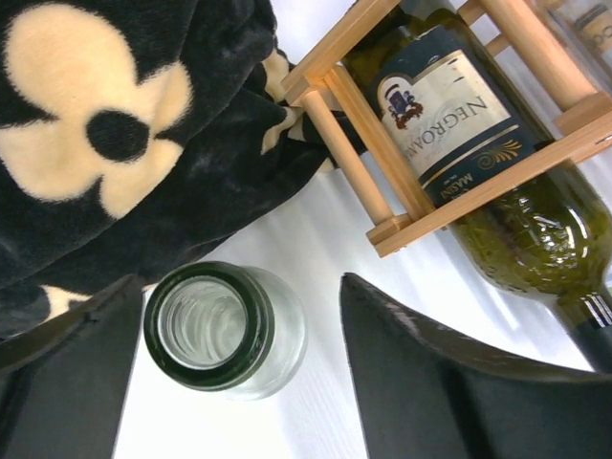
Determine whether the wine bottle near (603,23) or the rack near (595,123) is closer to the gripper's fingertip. The rack.
